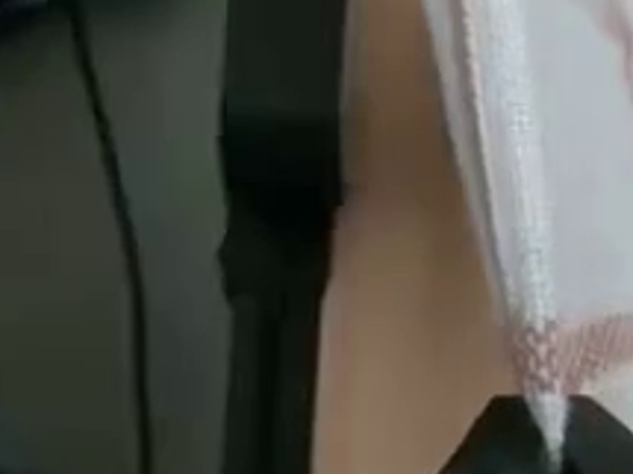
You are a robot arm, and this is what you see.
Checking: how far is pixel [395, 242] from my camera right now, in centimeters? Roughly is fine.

Depth: 23cm.

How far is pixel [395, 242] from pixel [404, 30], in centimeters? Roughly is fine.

Somewhere around 6cm.

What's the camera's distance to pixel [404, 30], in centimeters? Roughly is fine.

25cm, roughly.

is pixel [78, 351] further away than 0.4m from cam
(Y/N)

Y

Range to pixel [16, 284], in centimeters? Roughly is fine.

It's roughly 89cm from the lens.

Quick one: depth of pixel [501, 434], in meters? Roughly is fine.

It's roughly 0.09m from the lens.

